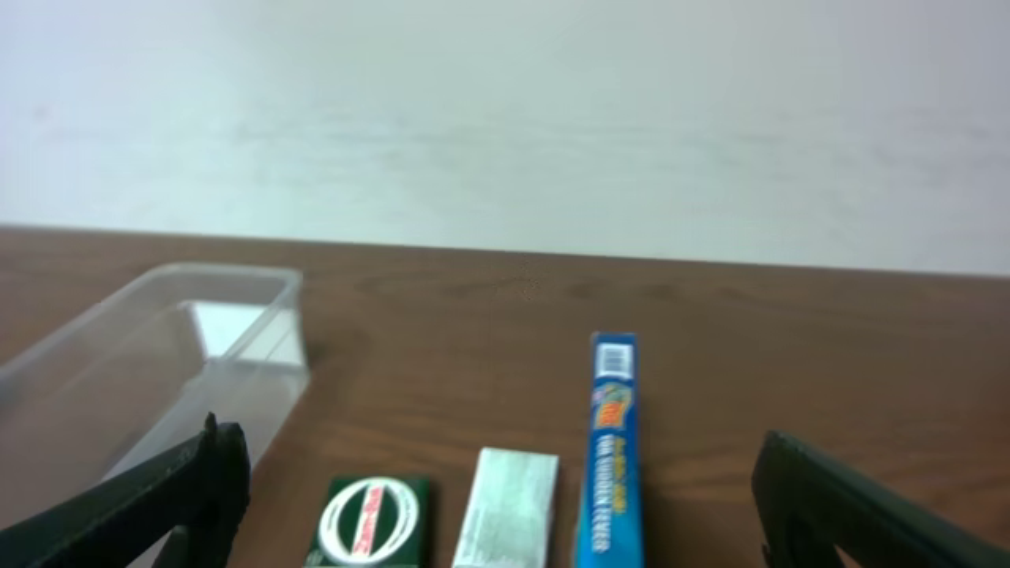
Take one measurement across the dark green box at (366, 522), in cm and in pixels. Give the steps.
Real span: about 6.2 cm
Endpoints: (319, 522), (425, 522)
Span in pixels = 425 - 319 = 106 px
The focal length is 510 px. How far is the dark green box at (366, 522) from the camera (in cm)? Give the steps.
Distance = focal length * real span / span in pixels = 510 * 6.2 / 106 = 29.8 cm
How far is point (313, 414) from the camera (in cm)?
41.0
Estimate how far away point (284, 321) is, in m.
0.39
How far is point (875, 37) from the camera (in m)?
0.49
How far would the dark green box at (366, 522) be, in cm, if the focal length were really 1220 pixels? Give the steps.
Distance = focal length * real span / span in pixels = 1220 * 6.2 / 106 = 71.4 cm
